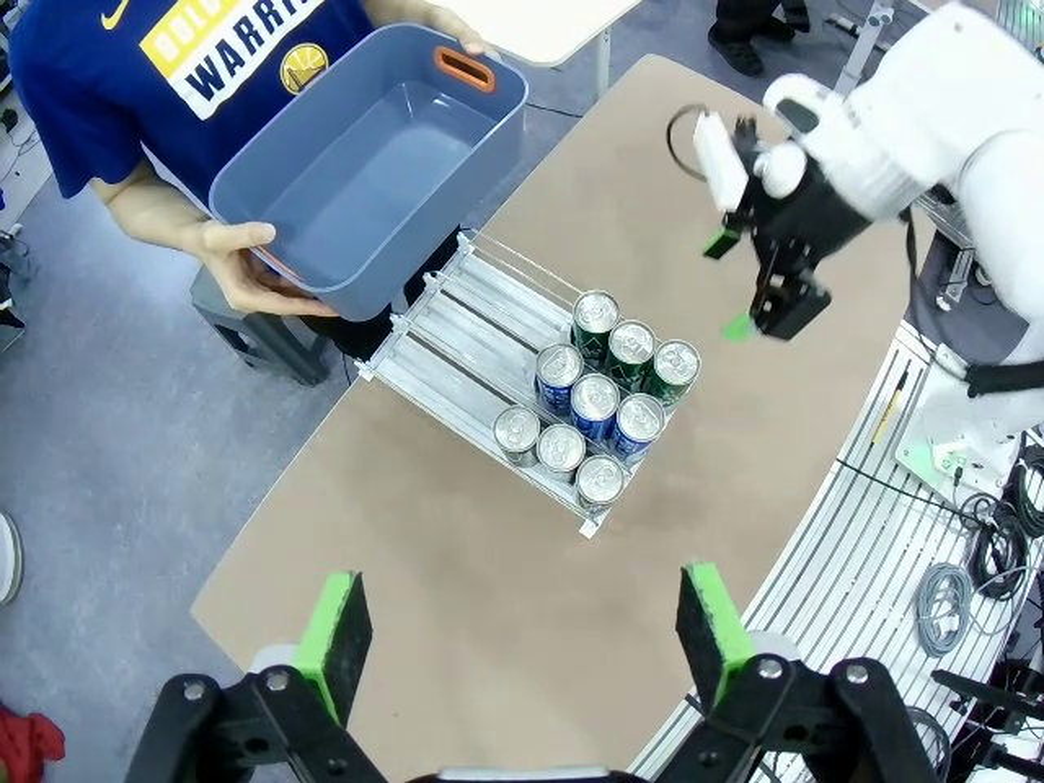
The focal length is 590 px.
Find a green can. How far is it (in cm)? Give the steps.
Location: (632, 341)
Edges: (609, 350), (651, 359)
Size in pixels = sqrt((651 - 609)**2 + (359 - 350)**2) = 43 px
Real size ~ 4.6 cm
Depth = focal length * real size / size in pixels = 590 * 4.6 / 43 = 63.1 cm
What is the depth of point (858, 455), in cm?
84.2
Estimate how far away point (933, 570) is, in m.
0.768
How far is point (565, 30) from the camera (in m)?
0.957
